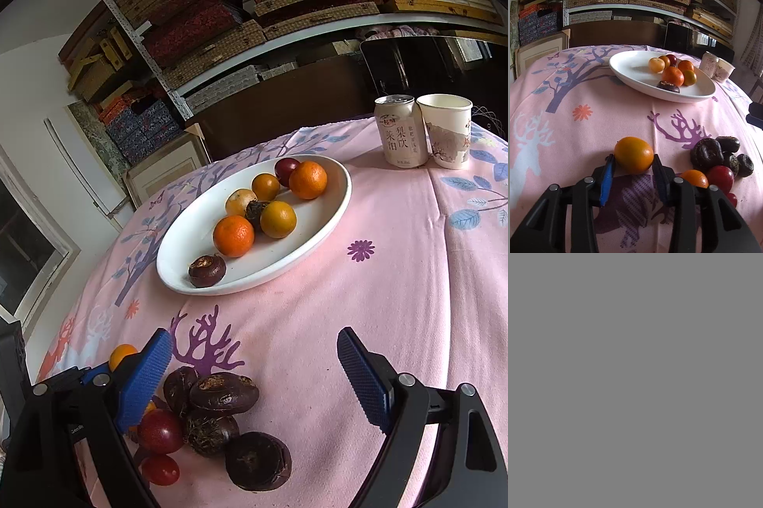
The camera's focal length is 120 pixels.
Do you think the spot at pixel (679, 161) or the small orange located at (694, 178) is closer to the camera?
the small orange located at (694, 178)

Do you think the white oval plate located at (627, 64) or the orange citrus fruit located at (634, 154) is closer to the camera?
the orange citrus fruit

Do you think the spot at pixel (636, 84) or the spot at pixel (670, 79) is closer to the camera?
the spot at pixel (636, 84)

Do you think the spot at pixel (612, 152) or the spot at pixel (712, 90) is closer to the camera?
the spot at pixel (612, 152)

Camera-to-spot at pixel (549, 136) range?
0.131 m

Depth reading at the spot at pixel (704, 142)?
0.134 m

